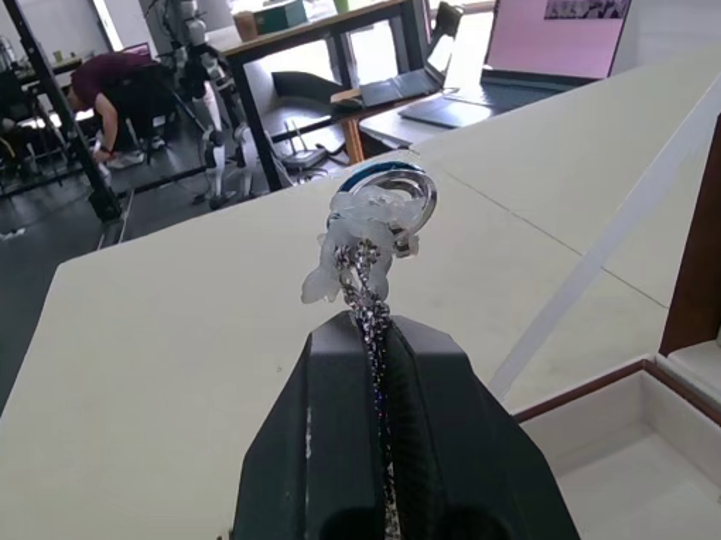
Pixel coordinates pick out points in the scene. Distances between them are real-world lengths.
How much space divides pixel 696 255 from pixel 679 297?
0.017 meters

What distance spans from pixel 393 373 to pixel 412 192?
0.140ft

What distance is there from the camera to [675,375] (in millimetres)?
191

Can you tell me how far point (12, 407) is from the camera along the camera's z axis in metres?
0.353

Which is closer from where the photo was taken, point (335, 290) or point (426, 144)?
point (335, 290)

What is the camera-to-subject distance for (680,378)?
0.190 metres

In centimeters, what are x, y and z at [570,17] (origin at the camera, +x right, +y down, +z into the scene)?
(41.0, -49.4, 110.9)

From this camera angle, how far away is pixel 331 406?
0.225 ft

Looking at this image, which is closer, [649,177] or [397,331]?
[397,331]

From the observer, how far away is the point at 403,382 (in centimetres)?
7.9

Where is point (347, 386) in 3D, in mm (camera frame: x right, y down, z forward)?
(-2, 15, 72)

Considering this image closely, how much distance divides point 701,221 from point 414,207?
0.398ft

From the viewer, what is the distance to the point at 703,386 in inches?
7.32

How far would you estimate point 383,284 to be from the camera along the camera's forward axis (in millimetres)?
101

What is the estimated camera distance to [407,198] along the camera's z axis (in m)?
0.112

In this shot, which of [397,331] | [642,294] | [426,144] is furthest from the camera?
[426,144]

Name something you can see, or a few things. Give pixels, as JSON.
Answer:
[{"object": "silvery chain", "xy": [373, 252]}]

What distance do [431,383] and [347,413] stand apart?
0.013 metres
